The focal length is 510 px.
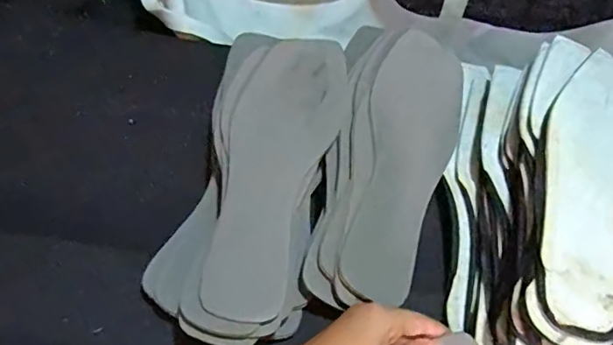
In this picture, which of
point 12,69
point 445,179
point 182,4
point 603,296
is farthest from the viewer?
point 182,4

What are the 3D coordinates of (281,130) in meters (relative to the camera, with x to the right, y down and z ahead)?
(-0.020, -0.034, 0.413)

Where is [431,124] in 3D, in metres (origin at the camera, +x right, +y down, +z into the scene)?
(0.109, -0.042, 0.446)

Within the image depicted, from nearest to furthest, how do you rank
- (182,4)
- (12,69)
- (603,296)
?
(603,296), (12,69), (182,4)

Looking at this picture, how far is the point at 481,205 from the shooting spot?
0.44m

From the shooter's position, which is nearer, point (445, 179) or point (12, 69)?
point (445, 179)

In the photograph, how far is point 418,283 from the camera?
0.43 metres

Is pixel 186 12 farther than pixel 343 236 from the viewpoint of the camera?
Yes

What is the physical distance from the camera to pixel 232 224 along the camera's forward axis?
37.5 centimetres

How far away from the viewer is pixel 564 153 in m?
0.40

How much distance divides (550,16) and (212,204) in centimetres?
47.8

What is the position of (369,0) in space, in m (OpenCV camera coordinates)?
(0.086, -0.238, 0.706)

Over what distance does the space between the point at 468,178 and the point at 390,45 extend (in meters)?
0.14

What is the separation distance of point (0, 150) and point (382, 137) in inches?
13.91

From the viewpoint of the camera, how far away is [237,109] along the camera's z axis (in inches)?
16.47

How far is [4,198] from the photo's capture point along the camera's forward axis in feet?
1.52

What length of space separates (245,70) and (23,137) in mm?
232

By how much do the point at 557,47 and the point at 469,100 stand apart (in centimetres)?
8.9

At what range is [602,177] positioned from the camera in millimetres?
391

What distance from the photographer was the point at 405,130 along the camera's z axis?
1.443 ft

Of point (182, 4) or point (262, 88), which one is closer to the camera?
point (262, 88)

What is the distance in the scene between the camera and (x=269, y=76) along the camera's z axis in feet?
1.40
